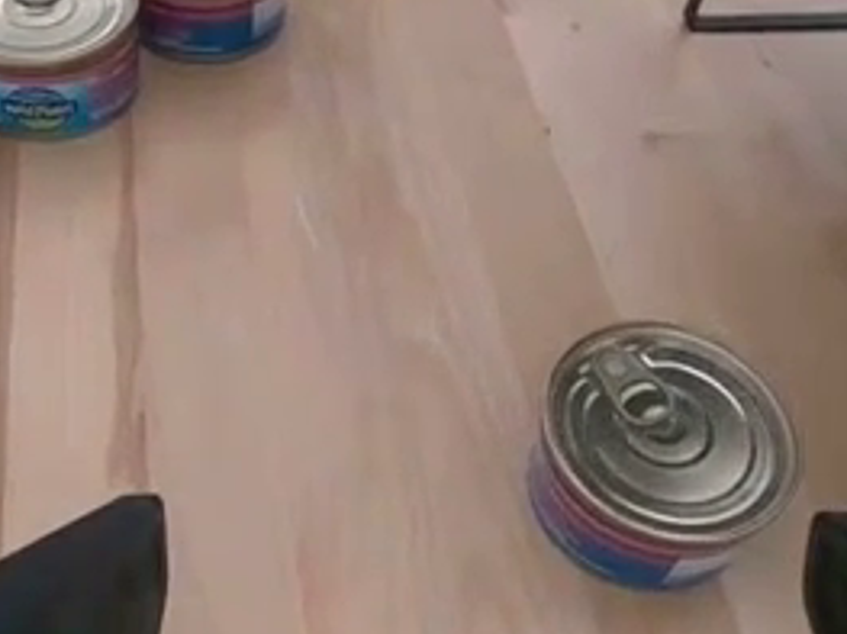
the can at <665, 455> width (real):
8.9 centimeters
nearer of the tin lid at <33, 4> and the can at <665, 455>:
The can
